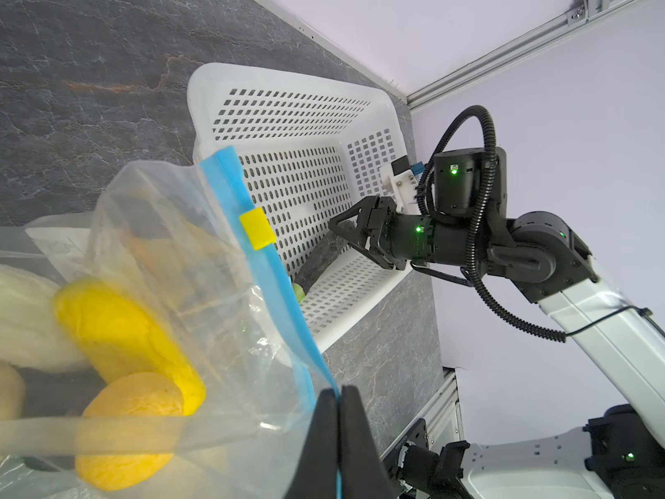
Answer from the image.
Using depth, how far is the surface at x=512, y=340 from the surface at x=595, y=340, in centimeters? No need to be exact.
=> Roughly 49 centimeters in a straight line.
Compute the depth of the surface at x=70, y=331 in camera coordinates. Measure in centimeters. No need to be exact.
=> It's about 17 centimeters away.
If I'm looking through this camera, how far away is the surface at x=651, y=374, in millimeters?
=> Estimated at 257 millimeters.
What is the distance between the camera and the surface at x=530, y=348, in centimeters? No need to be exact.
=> 68 centimeters or so.
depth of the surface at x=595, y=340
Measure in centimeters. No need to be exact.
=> It's roughly 27 centimeters from the lens.
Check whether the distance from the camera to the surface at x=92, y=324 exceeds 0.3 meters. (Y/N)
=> N
